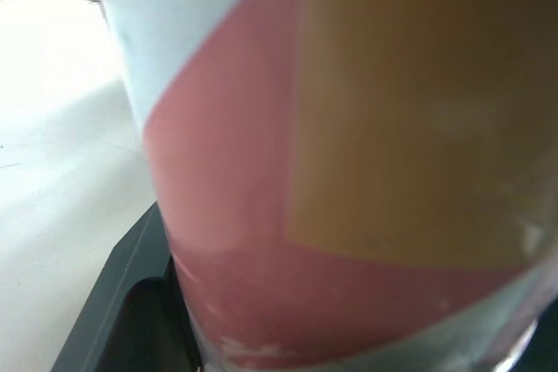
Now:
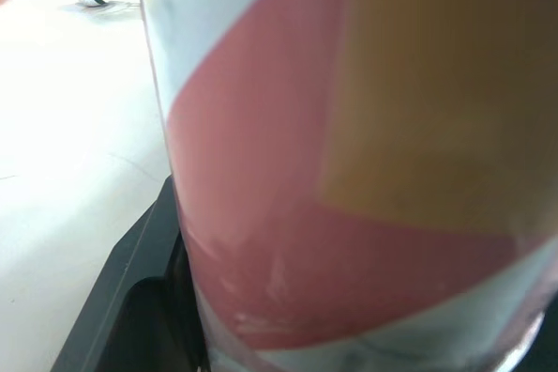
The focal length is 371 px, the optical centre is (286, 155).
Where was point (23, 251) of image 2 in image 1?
[24, 239]
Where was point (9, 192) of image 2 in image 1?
[10, 180]
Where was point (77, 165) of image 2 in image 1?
[79, 155]
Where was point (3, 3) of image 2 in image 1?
out of view
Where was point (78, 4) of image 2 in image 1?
out of view
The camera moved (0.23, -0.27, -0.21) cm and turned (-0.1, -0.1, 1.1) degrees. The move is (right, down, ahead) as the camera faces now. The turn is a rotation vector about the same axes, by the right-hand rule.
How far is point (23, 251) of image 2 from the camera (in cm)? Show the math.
Match in image 1: (24, 239)
Lens distortion: small
Corrected for the turn = (24, 239) rotated by (0.1, 0.1, -1.1) degrees = (27, 243)
Shift in y = 243 - 251 = -8 px, too small to triangulate
Estimated depth ~ 10.9 cm
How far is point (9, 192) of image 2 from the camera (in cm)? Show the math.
Match in image 1: (10, 180)
Lens distortion: small
Corrected for the turn = (10, 180) rotated by (0.1, 0.1, -1.1) degrees = (12, 185)
Shift in y = 185 - 192 = -7 px, too small to triangulate
Estimated depth ~ 12.9 cm
